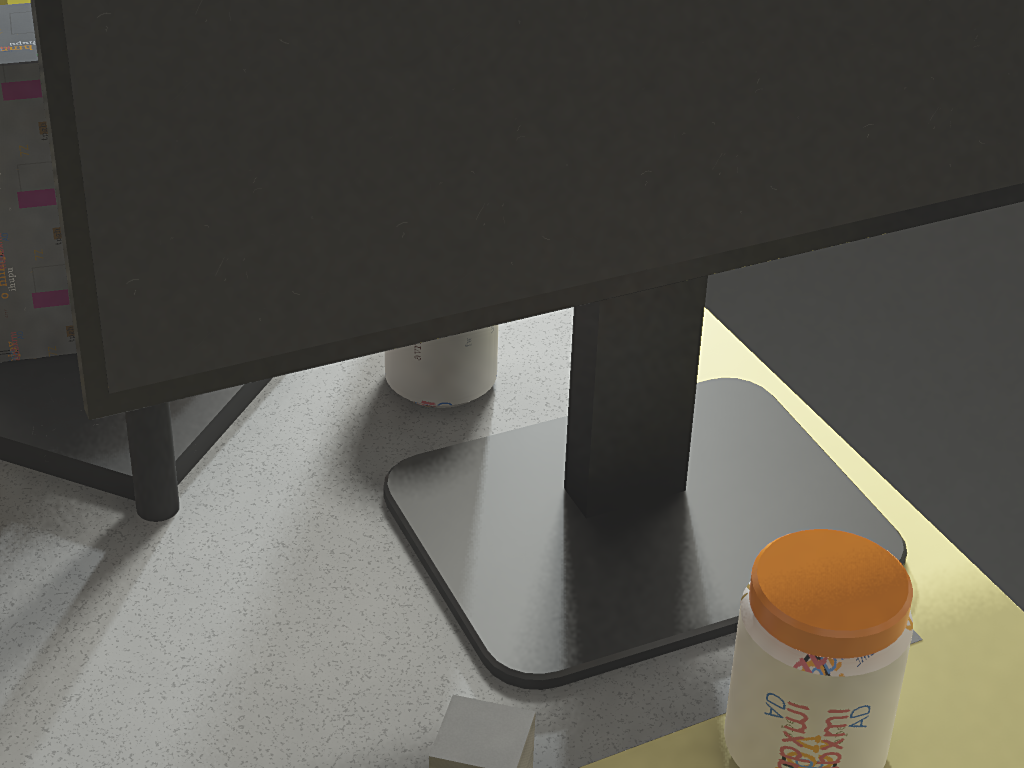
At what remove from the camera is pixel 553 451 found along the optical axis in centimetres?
97.6

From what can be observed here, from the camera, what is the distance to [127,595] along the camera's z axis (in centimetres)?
89.7

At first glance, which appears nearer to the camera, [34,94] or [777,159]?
[777,159]

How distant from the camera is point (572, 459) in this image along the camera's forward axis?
0.934m

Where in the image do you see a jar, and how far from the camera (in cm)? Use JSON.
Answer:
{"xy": [819, 654], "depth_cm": 75.5}

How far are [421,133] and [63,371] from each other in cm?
33.6

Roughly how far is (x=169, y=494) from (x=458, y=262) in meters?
0.222

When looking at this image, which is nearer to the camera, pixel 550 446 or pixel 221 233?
pixel 221 233

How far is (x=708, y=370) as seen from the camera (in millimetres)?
1054

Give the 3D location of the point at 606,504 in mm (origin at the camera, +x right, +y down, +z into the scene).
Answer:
(46, 59, 935)

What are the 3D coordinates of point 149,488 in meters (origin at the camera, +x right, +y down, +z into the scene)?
(-0.174, 0.050, 0.927)

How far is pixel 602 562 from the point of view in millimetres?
909

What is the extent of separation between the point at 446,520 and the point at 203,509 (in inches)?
4.78

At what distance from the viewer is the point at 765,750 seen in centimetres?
79.4

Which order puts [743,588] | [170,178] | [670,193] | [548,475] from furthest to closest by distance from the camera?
[548,475]
[743,588]
[670,193]
[170,178]

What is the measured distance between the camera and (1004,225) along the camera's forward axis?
2575 mm

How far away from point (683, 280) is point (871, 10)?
0.142m

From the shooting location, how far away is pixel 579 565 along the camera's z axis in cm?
90.7
